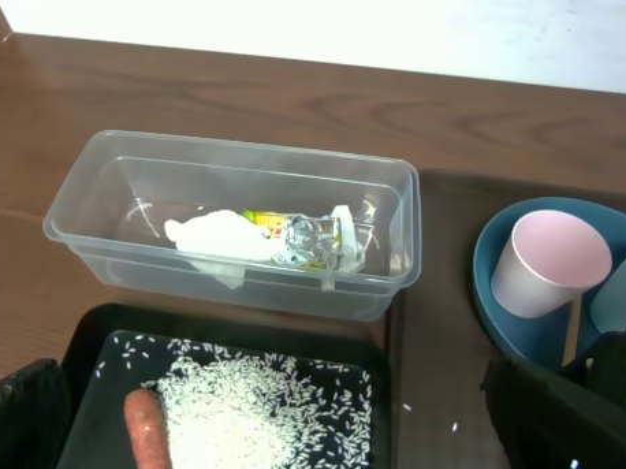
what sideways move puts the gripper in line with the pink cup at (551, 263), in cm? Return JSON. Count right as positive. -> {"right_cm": 23}
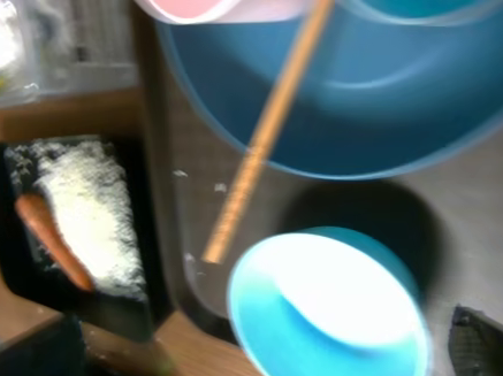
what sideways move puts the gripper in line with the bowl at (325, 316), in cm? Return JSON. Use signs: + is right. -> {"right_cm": 5}
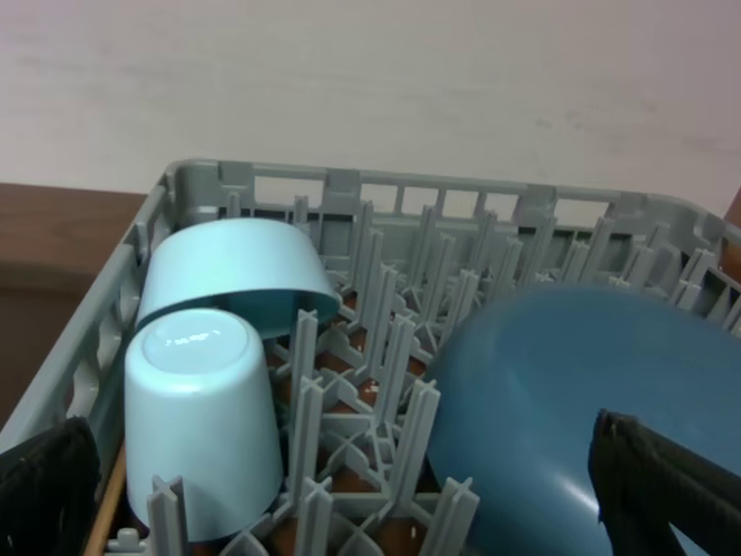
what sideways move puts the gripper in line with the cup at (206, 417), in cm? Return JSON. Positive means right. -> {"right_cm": -5}
